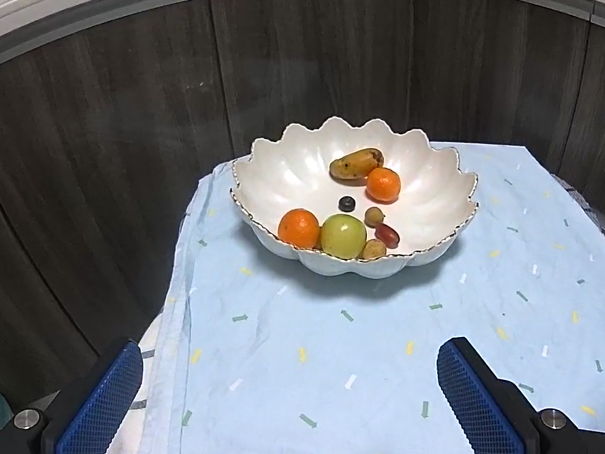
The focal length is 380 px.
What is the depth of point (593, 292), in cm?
32.3
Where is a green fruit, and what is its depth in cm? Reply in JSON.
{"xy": [343, 234], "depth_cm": 36.8}
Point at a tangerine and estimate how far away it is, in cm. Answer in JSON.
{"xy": [299, 229], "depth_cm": 37.4}
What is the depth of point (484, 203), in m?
0.461
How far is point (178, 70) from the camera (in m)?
0.501
